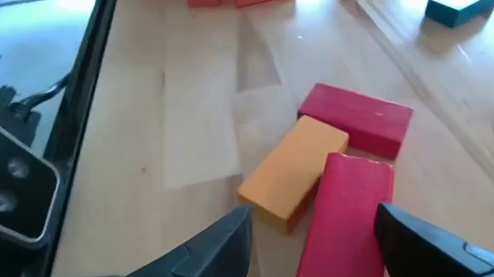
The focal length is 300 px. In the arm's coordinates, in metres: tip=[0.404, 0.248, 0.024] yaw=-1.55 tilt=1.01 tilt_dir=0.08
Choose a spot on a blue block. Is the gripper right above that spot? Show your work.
Blue block: at (452, 13)
Where the gripper would land: (320, 222)
Gap right in the image ~ 0.113 m
Gap up in the image ~ 0.187 m
Image right, in the arm's axes = (cos(yaw), sin(yaw)) = (cos(-1.55), sin(-1.55)) = (0.021, -1.000)
Image up, in the arm's axes = (-sin(yaw), cos(yaw)) = (1.000, 0.021)
Move = gap right * image right + gap up * image up = 0.113 * (0.021, -1.000) + 0.187 * (1.000, 0.021) = (0.189, -0.109) m
Goal = tip + move = (0.404, 0.248) + (0.189, -0.109) = (0.593, 0.139) m
Length of the move = sqrt(0.189**2 + (-0.109)**2) = 0.218 m
Lined up (within 0.02 m)? 0.218 >= 0.02, so no
